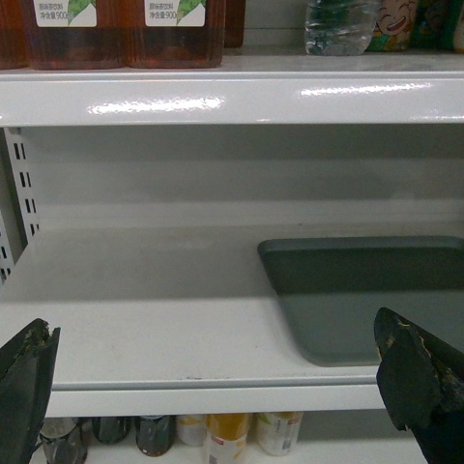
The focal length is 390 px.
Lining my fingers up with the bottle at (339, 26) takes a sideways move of 6.0 inches to the right.
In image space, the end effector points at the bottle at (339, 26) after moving up.
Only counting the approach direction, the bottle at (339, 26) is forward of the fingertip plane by 14.2 inches.
